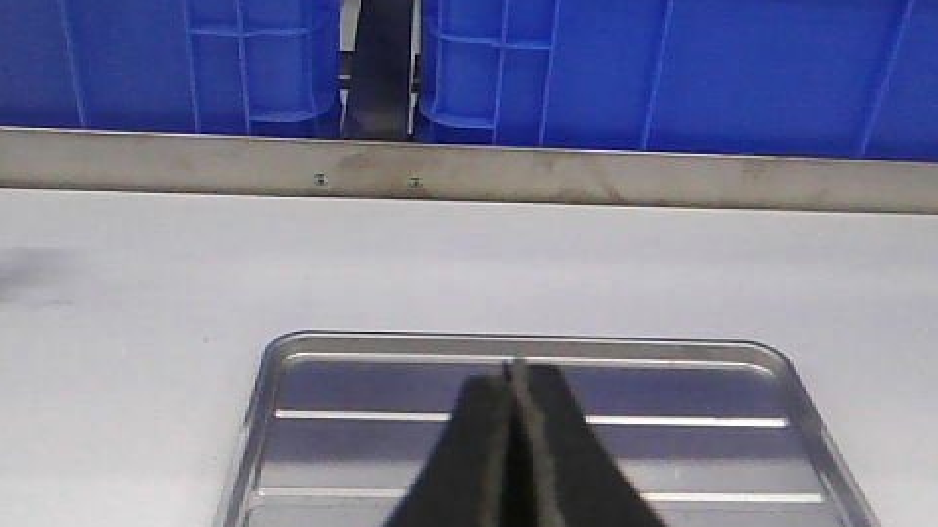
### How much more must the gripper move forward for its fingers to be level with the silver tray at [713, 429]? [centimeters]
25.1 cm

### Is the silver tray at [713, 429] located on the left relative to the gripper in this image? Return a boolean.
false

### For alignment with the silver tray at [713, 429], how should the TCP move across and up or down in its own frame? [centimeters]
right 8.7 cm / down 17.2 cm

